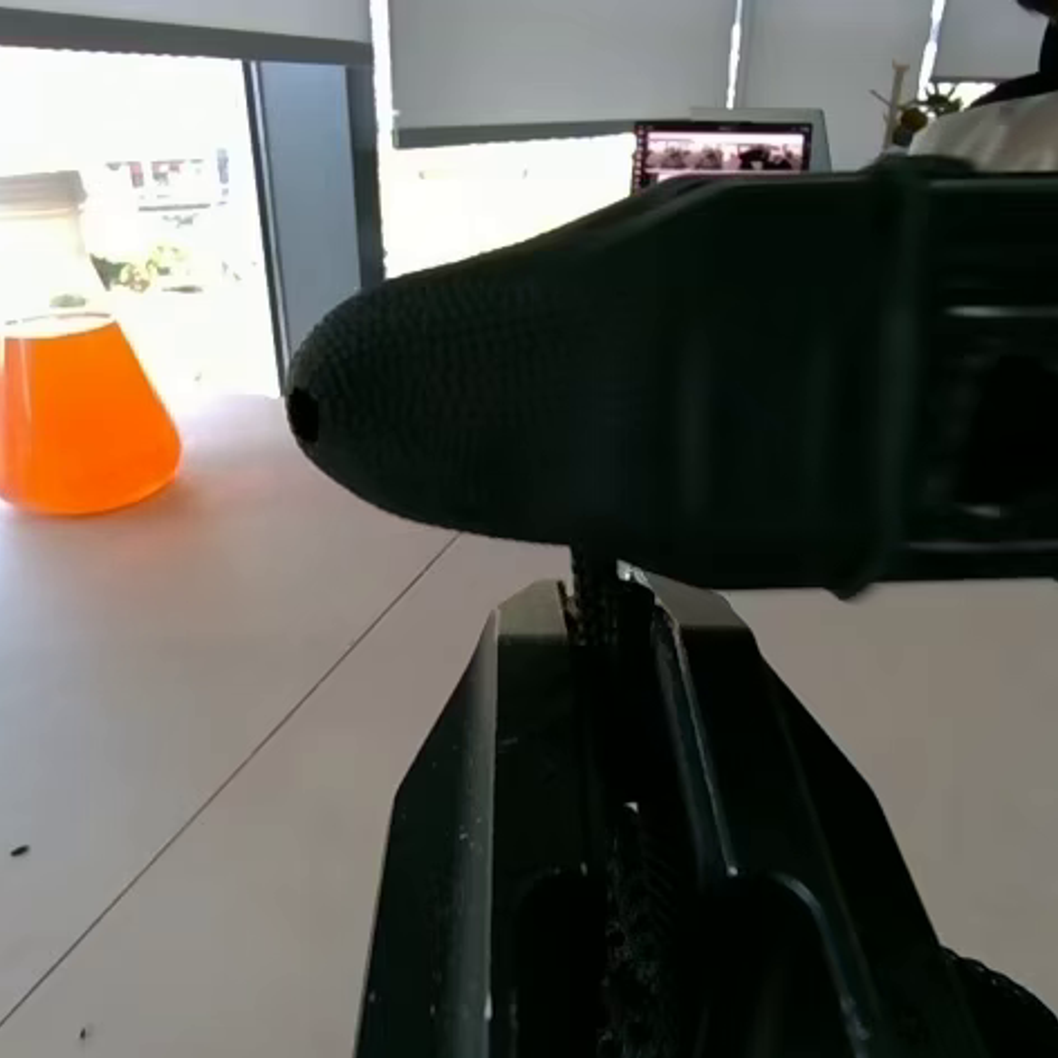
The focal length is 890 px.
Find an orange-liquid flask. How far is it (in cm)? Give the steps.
Location: (81, 438)
Edge pixels: (69, 170), (85, 511)
Span in the image = sqrt((85 - 69)^2 + (511 - 170)^2) = 341 px
Actual span ≈ 17.4 cm
Distance from the camera = focal length * actual span / span in the image = 890 * 17.4 / 341 = 45.4 cm
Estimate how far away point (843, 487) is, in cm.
6.3
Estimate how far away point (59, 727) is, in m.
0.314
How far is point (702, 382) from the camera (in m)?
0.062
